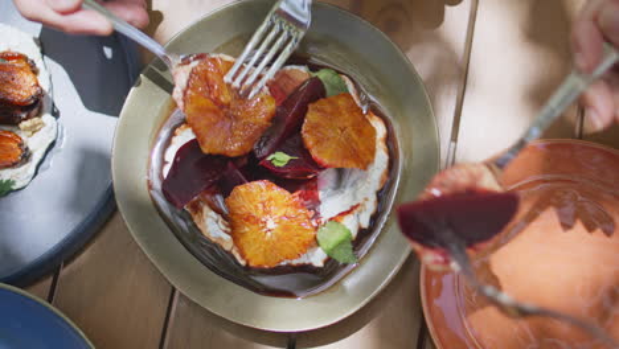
Say which is nearer to the lens: the beet slice near (456, 218) or the roasted orange slice near (224, 110). Answer: the beet slice
Tell me the distance between the spot at pixel (352, 261) and the roasted orange slice near (224, 110). Answer: 13.9 centimetres
Determine the distance from the beet slice near (456, 218) to the fork tine near (255, 56). Answer: 19.7 centimetres
Depth of the fork tine near (255, 56) from the viewer? Answer: 57.5 centimetres
Estimate depth: the spot at pixel (319, 152). Answer: 58.2 centimetres
Checking: how far is the spot at pixel (352, 159) from my camera right now? Answer: 58.3 centimetres
What's the range from the camera to the spot at pixel (352, 261)? Answer: 58.3 centimetres
For the log: distance between the spot at pixel (561, 206) and the spot at pixel (319, 152)? Answer: 17.3 centimetres
